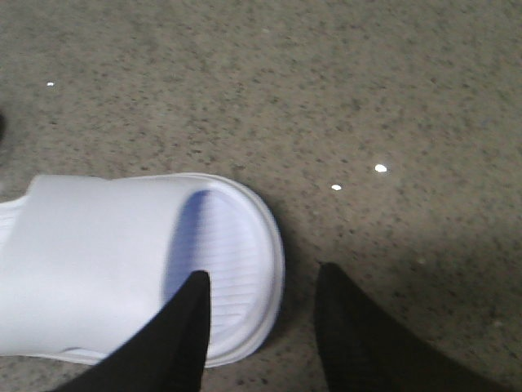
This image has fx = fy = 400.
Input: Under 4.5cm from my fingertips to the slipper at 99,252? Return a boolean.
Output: False
